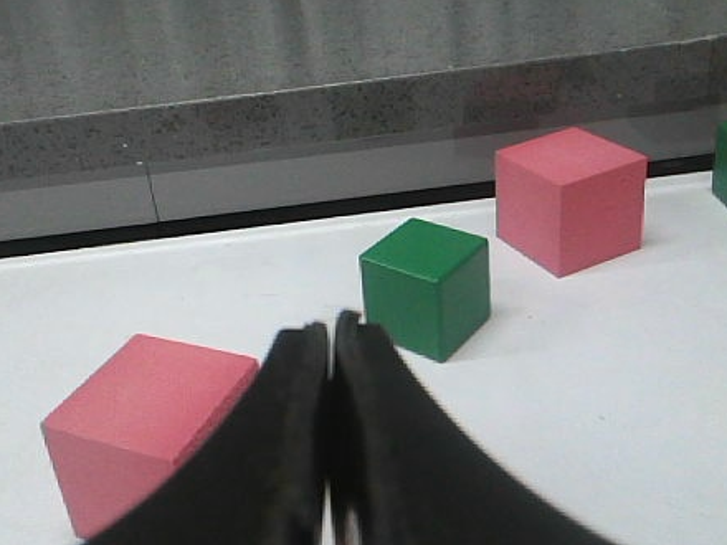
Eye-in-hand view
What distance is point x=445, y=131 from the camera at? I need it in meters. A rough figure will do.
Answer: 0.53
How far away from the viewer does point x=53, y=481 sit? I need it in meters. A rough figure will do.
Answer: 0.37
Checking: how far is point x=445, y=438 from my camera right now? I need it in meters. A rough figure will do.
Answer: 0.09
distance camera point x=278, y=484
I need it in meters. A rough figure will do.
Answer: 0.08
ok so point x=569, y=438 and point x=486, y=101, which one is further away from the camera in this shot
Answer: point x=486, y=101
